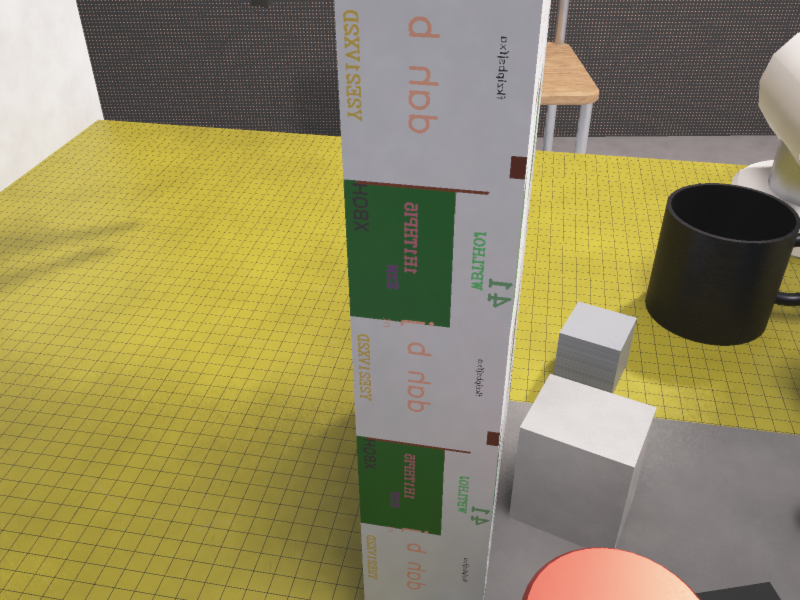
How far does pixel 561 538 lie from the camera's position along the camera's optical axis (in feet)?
1.357

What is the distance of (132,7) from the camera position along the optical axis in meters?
2.460

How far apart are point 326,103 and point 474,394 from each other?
2.494 metres

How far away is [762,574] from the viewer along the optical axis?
395mm

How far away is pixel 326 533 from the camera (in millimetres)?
420

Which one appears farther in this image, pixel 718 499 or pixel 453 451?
pixel 718 499

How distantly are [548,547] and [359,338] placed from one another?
0.203 metres

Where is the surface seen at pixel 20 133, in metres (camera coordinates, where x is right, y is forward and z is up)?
(-0.392, 0.785, 0.172)

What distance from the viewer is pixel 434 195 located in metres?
0.237

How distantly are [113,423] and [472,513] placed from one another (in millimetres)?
278

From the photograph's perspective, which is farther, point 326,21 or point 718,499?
point 326,21

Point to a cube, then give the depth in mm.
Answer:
[594, 347], 495 mm

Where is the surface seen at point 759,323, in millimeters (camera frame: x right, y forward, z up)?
(261, 552, -17)

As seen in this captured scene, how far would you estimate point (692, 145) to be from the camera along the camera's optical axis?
8.751 feet

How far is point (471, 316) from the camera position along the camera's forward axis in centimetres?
26.0

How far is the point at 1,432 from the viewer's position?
486 mm

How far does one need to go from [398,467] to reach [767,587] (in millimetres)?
193

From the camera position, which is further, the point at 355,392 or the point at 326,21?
the point at 326,21
